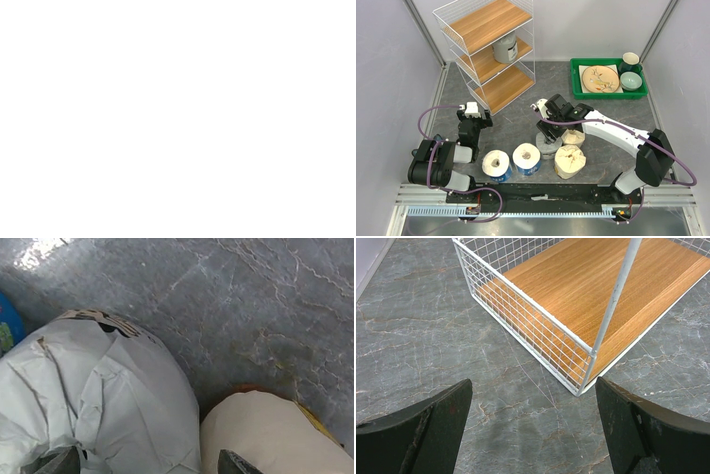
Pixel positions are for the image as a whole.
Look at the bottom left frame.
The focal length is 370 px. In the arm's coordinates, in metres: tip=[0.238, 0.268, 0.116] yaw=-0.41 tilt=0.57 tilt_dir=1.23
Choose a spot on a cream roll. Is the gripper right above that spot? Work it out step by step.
Cream roll: pixel (278, 454)
Going straight down, the gripper lands at: (148, 459)
Offset right in the image ≈ 0.054 m
Offset up in the image ≈ -0.002 m
Image right, in the arm's axes = (cos(yaw), sin(yaw)) = (cos(-0.41), sin(-0.41)) = (0.917, -0.399)
Image up, in the arm's axes = (-sin(yaw), cos(yaw)) = (0.399, 0.917)
Move = offset right × image right + offset up × image up = 0.054 × (0.917, -0.399) + (-0.002) × (0.399, 0.917) = (0.049, -0.023) m
New position = tip + move = (0.238, 0.268) + (0.049, -0.023) = (0.287, 0.245) m
Distance to move = √(0.049² + (-0.023)²) = 0.054 m
Lined up (within 0.02 m)? 0.054 ≥ 0.02, so no
